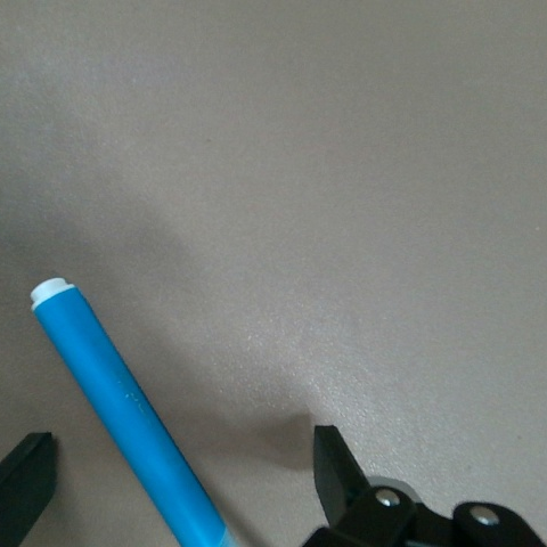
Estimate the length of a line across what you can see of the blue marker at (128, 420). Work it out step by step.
Physical span ≈ 1.4 cm
Endpoints: (110, 432), (151, 407)
Span in pixels = √((151 − 110)² + (432 − 407)²) = 48 px
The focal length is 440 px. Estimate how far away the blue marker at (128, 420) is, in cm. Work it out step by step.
Distance = focal length × physical span ÷ span in pixels = 440 × 1.4 ÷ 48 = 12.8 cm
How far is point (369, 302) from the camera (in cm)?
15.4
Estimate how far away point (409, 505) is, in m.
0.100
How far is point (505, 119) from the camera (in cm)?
16.6
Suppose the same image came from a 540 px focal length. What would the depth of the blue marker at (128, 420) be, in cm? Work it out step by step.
Distance = focal length × physical span ÷ span in pixels = 540 × 1.4 ÷ 48 = 15.8 cm
